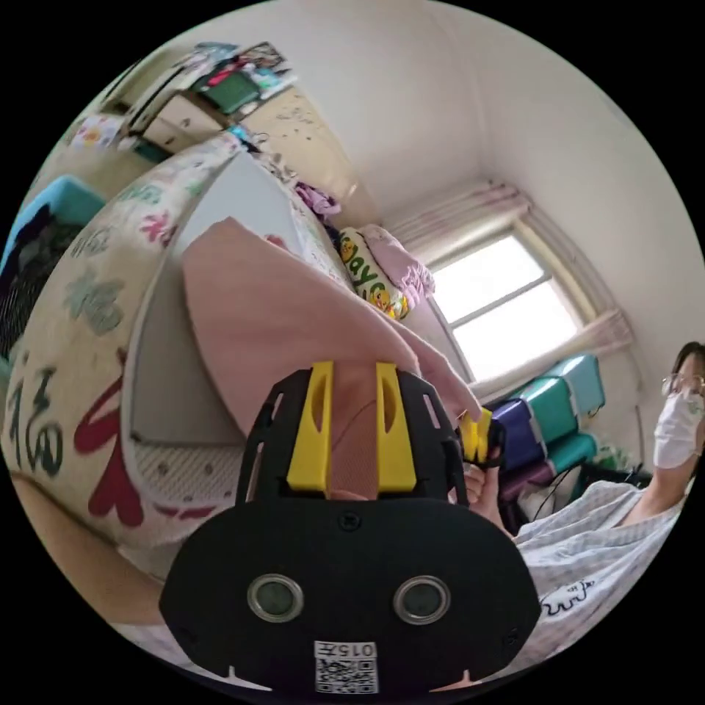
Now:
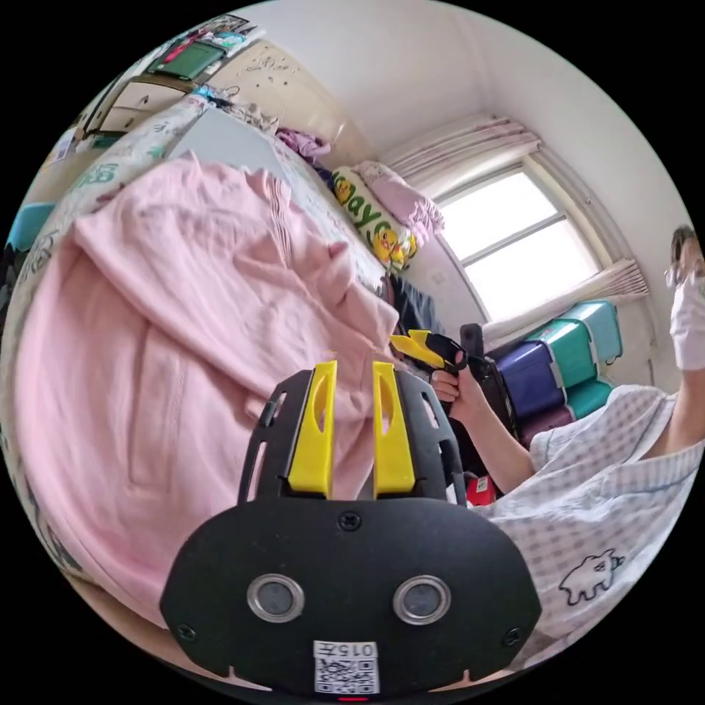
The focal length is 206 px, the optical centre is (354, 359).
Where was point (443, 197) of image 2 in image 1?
[437, 262]
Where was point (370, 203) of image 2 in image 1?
[369, 264]
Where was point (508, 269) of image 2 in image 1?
[494, 331]
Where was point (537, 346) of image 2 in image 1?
[517, 403]
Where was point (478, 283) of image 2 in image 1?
[463, 344]
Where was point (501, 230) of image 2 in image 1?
[489, 294]
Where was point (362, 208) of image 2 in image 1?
[361, 268]
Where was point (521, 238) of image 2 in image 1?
[507, 301]
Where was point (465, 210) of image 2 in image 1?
[457, 275]
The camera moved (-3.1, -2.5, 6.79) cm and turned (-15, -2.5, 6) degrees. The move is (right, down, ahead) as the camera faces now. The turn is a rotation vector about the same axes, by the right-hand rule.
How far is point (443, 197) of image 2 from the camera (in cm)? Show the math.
In image 1: (437, 262)
Lens distortion: too large to triangulate
Estimated depth: about 170.4 cm
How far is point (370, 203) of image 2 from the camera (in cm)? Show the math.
In image 1: (369, 264)
Lens distortion: too large to triangulate
Estimated depth: about 124.8 cm
